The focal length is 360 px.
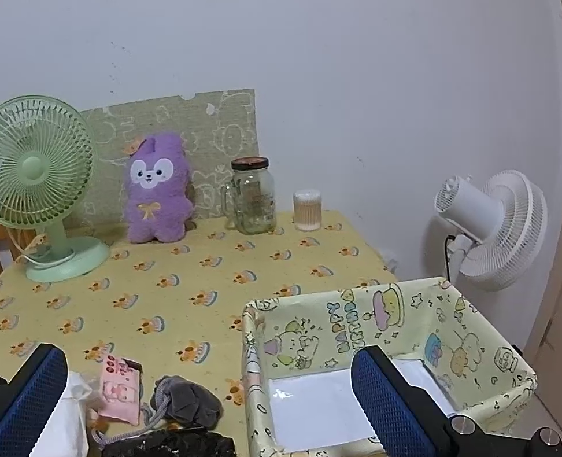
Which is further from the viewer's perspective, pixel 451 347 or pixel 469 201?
pixel 469 201

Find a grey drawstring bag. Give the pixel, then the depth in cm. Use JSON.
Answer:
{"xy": [188, 400], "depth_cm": 25.2}

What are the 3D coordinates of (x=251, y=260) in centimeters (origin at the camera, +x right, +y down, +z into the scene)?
(-4.9, 5.2, 59.0)

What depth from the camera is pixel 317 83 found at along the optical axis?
2.411ft

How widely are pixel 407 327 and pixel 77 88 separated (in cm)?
75.3

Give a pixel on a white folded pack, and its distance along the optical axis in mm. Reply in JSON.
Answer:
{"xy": [63, 432], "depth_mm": 195}

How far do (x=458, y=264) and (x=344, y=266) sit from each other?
15.29 inches

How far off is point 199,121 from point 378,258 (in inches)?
17.84

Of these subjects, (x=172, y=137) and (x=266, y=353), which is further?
(x=172, y=137)

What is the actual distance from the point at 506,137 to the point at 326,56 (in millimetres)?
575

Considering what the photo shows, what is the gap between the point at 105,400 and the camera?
269 mm

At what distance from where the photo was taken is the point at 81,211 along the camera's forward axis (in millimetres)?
731

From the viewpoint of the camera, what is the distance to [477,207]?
69.6cm

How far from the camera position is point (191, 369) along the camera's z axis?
1.139ft

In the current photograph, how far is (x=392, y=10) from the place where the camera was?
27.58 inches

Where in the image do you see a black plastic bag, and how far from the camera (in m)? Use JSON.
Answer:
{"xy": [174, 454], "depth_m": 0.214}

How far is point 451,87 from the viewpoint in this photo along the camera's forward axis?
30.96 inches

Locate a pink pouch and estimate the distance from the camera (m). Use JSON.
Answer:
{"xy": [117, 384], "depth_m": 0.294}

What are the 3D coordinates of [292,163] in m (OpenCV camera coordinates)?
(0.027, -0.144, 0.786)

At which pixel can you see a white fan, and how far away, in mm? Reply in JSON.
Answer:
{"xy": [488, 227], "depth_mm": 707}

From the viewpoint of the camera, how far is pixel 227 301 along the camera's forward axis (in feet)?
1.546

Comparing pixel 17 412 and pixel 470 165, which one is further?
pixel 470 165
